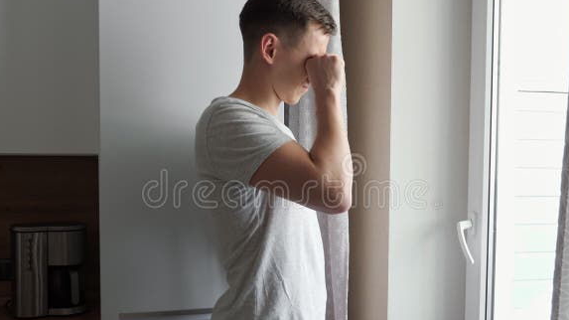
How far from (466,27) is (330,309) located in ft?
2.87

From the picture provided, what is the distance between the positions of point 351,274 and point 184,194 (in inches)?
24.4

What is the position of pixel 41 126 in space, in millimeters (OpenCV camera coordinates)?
(-674, -92, 1515)

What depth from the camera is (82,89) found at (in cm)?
155

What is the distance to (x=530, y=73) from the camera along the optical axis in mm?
1305

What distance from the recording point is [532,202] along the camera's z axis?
1.28 meters

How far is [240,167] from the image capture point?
1.02m

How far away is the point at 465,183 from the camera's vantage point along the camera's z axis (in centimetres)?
150

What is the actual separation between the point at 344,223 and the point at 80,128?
784 millimetres

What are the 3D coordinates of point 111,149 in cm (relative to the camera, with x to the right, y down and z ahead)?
(-42, -3, 133)

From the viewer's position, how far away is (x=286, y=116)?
1.54 meters

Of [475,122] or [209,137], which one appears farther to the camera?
[475,122]

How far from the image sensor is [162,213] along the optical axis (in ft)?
4.47

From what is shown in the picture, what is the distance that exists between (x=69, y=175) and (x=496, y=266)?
1400mm

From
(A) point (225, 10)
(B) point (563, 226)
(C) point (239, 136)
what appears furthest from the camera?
(A) point (225, 10)

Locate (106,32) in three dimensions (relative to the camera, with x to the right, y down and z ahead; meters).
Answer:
(-0.43, -0.31, 1.34)

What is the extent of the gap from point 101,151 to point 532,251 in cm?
108

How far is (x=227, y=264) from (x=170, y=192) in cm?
32

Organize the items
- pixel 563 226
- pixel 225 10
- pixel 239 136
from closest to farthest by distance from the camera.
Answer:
1. pixel 563 226
2. pixel 239 136
3. pixel 225 10

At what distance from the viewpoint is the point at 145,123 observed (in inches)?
53.4

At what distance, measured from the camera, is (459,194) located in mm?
1501

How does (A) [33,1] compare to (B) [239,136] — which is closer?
(B) [239,136]

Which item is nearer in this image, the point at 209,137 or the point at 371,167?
the point at 209,137
